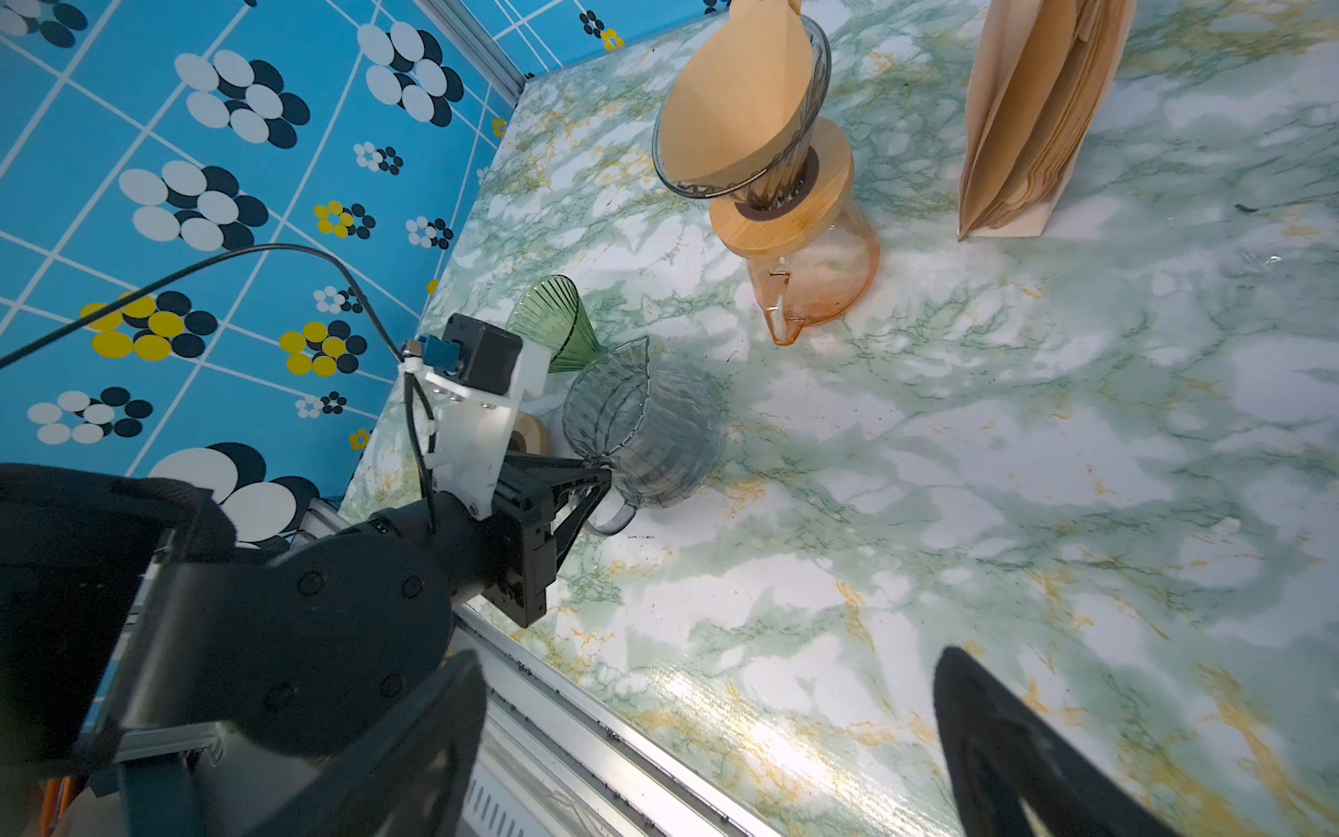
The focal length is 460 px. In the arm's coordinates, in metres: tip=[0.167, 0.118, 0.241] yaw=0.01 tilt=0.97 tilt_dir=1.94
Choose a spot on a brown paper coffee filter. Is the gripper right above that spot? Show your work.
Brown paper coffee filter: at (732, 114)
Spot straight below the gripper: (878, 642)
Gap right in the picture ~ -0.025 m
Gap up in the picture ~ 0.286 m
Picture right, in the arm's axes = (cos(yaw), sin(yaw)) = (cos(0.01), sin(0.01)) = (1.000, 0.010)
Picture up, in the arm's axes = (-sin(yaw), cos(yaw)) = (-0.010, 1.000)
Move = gap right * picture right + gap up * picture up = -0.025 * (1.000, 0.010) + 0.286 * (-0.010, 1.000) = (-0.028, 0.286) m
Target = tip + move = (0.167, 0.118) + (-0.028, 0.286) = (0.139, 0.404) m
Distance to move = sqrt((-0.028)**2 + 0.286**2) = 0.287 m
Lined up (within 0.02 m)? 0.287 >= 0.02, so no
